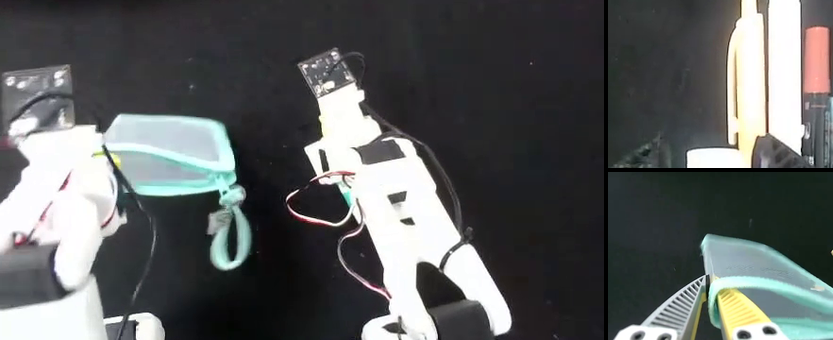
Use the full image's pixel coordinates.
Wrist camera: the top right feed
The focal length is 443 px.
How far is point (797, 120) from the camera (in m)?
0.17
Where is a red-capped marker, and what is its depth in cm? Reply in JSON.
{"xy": [815, 93], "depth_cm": 17.4}
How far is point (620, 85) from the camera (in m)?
0.17
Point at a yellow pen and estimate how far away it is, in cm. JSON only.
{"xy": [745, 111], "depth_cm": 17.3}
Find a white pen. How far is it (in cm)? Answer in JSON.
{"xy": [784, 54], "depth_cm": 17.2}
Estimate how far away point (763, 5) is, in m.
0.18
